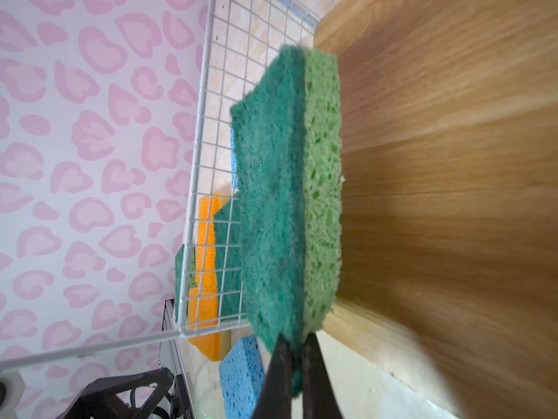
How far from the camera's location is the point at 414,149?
9.8 centimetres

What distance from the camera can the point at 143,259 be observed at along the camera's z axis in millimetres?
584

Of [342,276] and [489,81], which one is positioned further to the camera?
[342,276]

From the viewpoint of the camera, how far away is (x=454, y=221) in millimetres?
83

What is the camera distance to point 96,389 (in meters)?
0.238

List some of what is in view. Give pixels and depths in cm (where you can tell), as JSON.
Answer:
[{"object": "white wire side panel", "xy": [211, 217]}, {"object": "lowest oak board", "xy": [469, 182], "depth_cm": 8.0}]

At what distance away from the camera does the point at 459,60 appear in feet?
0.282

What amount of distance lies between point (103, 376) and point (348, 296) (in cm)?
74.0

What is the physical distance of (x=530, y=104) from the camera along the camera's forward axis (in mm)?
68

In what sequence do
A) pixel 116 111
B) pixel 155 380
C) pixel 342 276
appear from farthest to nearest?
pixel 116 111 → pixel 155 380 → pixel 342 276

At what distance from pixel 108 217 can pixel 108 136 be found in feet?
0.525

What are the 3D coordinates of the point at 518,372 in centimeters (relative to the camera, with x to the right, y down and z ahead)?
(7.3, 4.6, 6.6)

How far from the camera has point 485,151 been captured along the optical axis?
0.077m

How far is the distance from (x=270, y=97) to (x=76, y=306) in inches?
26.34

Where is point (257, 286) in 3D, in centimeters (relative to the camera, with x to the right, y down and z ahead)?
(-1.0, 3.4, 11.3)

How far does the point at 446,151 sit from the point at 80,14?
0.628 m

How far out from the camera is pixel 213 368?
1.040 ft

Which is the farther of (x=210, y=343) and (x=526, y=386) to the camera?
(x=210, y=343)
